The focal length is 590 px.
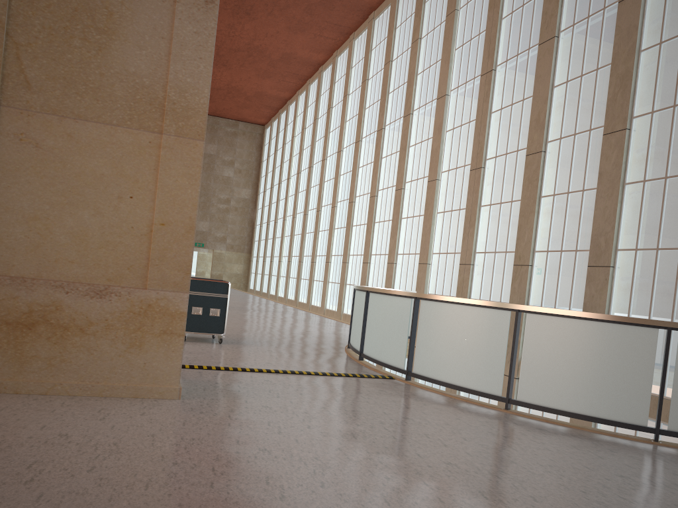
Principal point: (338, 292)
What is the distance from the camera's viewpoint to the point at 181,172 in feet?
25.7

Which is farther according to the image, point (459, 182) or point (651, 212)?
point (459, 182)

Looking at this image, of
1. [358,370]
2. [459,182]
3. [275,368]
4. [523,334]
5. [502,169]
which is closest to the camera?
[275,368]

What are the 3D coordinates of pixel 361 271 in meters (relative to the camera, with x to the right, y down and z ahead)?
(1.20, -1.13, 31.71)

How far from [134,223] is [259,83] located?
43.8 m

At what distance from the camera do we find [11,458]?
16.6 feet

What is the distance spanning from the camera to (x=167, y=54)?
7.73 m

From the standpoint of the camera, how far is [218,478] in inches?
202

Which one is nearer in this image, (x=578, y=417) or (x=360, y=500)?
(x=360, y=500)

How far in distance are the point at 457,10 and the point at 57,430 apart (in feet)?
77.4

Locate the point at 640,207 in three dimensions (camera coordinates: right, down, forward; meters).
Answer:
(7.35, -2.08, 14.29)

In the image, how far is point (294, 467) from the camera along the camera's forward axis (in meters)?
5.64

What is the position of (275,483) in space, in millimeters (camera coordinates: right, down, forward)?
(-564, 1686, 5172)

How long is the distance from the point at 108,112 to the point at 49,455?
4.43 meters

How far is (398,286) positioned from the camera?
2700 centimetres

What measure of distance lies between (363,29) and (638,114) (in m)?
24.0

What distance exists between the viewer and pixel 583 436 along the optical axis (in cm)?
840

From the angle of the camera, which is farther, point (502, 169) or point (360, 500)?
point (502, 169)

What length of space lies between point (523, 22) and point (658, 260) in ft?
34.0

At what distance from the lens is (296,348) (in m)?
14.9

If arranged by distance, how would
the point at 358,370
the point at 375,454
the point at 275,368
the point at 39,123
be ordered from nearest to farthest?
the point at 375,454 < the point at 39,123 < the point at 275,368 < the point at 358,370

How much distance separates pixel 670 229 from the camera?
1345 centimetres

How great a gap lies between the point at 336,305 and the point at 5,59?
2836 cm
